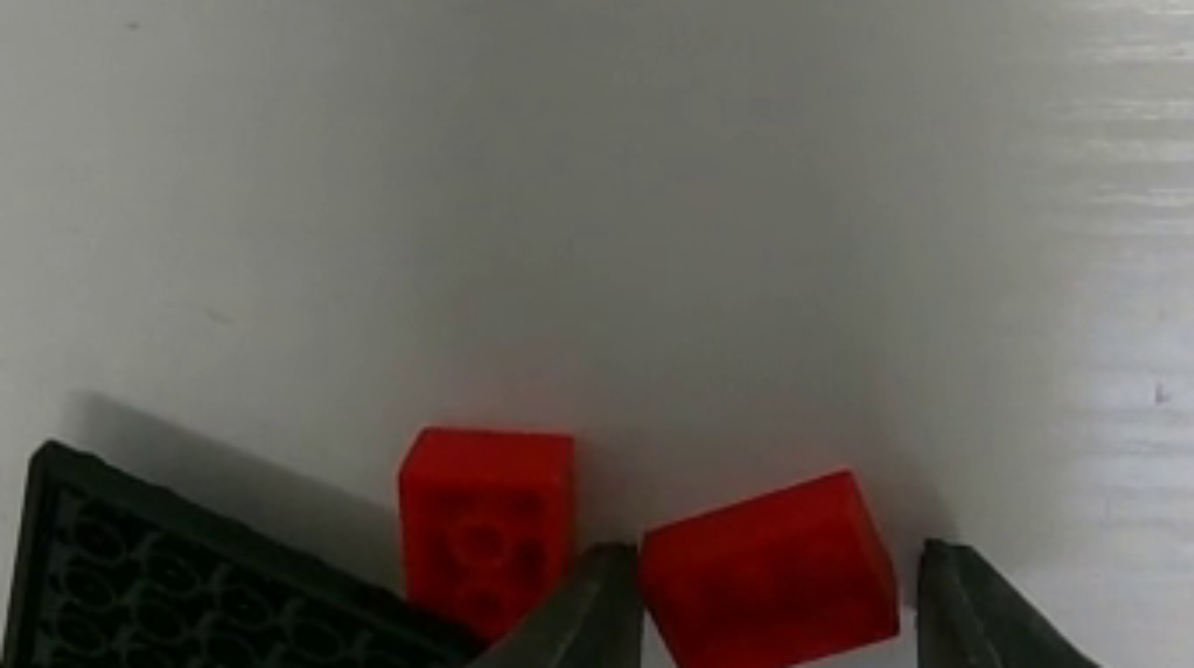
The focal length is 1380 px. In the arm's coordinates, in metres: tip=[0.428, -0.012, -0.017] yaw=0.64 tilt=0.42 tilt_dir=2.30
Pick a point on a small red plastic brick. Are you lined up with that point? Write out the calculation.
Small red plastic brick: pixel (765, 585)
Where the gripper would land: (777, 566)
Error right in the image: about -0.001 m
Error up in the image: about 0.003 m
Image right, in the arm's axes = (cos(yaw), sin(yaw)) = (cos(0.64), sin(0.64)) = (0.802, 0.597)
Image up, in the arm's axes = (-sin(yaw), cos(yaw)) = (-0.597, 0.802)
Move = error right * image right + error up * image up = -0.001 * (0.802, 0.597) + 0.003 * (-0.597, 0.802) = (-0.003, 0.002) m
New position = tip + move = (0.428, -0.012) + (-0.003, 0.002) = (0.425, -0.010) m
Distance to move = sqrt((-0.003)^2 + 0.002^2) = 0.004 m
Lined up (within 0.02 m)? 0.004 < 0.02, so yes
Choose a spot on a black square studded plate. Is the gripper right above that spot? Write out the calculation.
Black square studded plate: pixel (190, 655)
Where the gripper would land: (777, 566)
Error right in the image: about -0.064 m
Error up in the image: about -0.009 m
Image right, in the arm's axes = (cos(yaw), sin(yaw)) = (cos(0.64), sin(0.64)) = (0.802, 0.597)
Image up, in the arm's axes = (-sin(yaw), cos(yaw)) = (-0.597, 0.802)
Move = error right * image right + error up * image up = -0.064 * (0.802, 0.597) + (-0.009) * (-0.597, 0.802) = (-0.046, -0.045) m
New position = tip + move = (0.428, -0.012) + (-0.046, -0.045) = (0.382, -0.057) m
Distance to move = sqrt((-0.046)^2 + (-0.045)^2) = 0.064 m
Lined up (within 0.02 m)? 0.064 >= 0.02, so no
